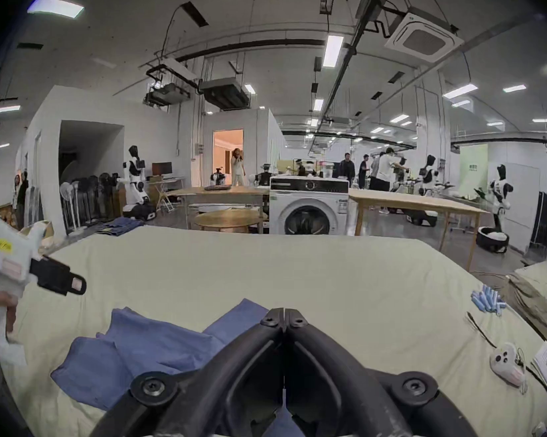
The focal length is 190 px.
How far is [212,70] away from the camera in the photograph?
16.872 feet

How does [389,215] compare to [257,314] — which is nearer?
[257,314]

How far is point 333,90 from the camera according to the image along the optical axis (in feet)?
16.156

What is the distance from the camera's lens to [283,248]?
79.5 cm

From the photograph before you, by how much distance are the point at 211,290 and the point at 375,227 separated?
3.508m

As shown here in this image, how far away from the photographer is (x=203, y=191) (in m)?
1.532

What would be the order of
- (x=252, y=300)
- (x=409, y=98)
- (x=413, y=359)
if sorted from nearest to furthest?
(x=413, y=359) → (x=252, y=300) → (x=409, y=98)

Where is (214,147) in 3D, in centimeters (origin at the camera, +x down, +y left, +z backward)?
(-250.6, 209.0, -620.5)

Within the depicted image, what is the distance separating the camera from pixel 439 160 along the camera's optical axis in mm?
4317

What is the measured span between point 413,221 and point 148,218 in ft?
17.822

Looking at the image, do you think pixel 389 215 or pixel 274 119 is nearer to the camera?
pixel 389 215

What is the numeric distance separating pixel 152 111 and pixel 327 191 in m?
5.926

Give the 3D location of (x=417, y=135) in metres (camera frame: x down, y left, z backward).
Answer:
(-2.959, -4.905, -4.844)

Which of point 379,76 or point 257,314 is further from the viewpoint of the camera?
point 379,76

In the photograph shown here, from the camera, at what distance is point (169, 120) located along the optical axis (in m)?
5.138

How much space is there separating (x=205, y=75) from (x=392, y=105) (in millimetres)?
7328

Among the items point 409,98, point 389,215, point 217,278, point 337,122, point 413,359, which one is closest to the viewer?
point 413,359

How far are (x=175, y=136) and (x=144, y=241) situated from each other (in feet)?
19.660

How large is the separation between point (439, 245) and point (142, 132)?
7.218 m

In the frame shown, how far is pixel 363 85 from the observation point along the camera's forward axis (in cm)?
625.3

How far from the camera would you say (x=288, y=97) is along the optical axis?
737.4cm

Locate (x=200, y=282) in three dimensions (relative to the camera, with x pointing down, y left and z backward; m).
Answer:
(0.187, 0.216, -0.509)

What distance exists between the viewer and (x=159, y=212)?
4.098m
